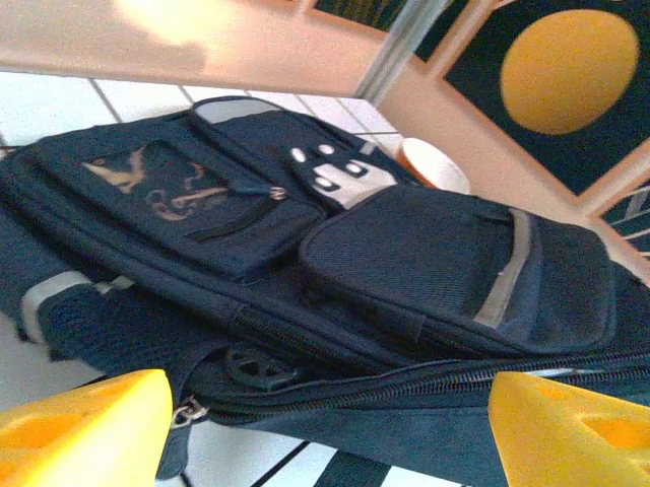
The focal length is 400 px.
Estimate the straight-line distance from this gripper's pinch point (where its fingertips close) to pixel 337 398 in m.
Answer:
0.067

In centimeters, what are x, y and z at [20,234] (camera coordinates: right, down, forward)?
(-15.9, -0.6, 20.9)

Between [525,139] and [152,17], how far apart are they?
572 millimetres

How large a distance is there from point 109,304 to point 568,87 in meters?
0.691

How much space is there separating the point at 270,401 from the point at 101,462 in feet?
0.319

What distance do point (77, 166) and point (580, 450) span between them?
275 mm

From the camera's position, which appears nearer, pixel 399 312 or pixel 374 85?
pixel 399 312

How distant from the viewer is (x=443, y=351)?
175 millimetres

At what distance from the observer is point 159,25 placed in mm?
447

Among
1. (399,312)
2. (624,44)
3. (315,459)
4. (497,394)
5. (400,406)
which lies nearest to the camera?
(497,394)

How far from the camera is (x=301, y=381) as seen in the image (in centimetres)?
17.1

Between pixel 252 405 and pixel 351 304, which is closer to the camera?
pixel 252 405

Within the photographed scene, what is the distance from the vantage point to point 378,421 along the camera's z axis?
160 mm

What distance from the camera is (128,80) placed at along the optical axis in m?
0.468

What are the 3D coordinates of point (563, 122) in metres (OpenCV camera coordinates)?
(0.376, -0.194, 0.624)

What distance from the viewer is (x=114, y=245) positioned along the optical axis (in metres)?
0.219

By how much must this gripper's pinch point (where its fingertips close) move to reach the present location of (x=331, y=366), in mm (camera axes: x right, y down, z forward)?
(2, 18, 80)

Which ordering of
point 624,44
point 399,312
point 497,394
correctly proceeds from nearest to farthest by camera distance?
point 497,394 < point 399,312 < point 624,44

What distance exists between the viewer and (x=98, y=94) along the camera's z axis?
15.46 inches

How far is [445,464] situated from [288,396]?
7.4 cm

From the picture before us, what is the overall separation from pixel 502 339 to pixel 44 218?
0.788 feet

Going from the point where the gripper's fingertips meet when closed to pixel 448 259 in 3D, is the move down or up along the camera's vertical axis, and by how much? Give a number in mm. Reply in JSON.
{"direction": "up", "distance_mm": 26}

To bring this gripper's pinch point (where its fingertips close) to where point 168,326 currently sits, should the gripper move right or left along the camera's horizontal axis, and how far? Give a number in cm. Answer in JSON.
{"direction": "left", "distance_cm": 7.7}

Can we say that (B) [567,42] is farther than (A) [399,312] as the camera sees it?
Yes

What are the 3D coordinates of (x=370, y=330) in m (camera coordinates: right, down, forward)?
(0.022, 0.040, 0.190)

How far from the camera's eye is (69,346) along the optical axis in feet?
0.602

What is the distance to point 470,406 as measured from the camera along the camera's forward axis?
0.153 m
